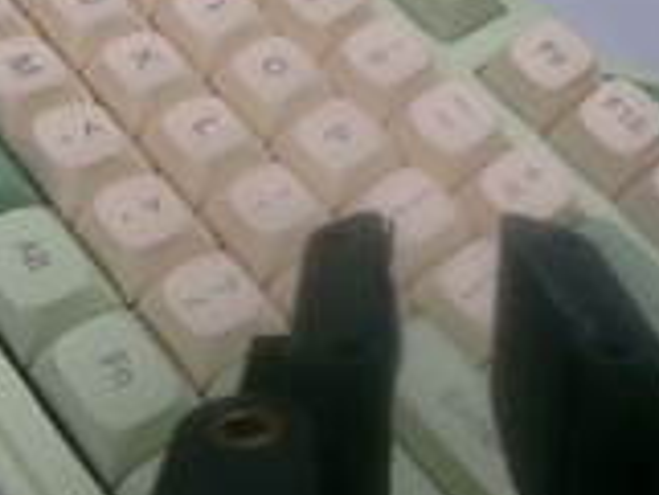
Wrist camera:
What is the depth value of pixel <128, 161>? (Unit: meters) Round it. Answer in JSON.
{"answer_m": 0.15}
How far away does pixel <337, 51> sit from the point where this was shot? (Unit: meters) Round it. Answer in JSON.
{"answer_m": 0.17}
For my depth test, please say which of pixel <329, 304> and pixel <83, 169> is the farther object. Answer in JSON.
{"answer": "pixel <83, 169>"}
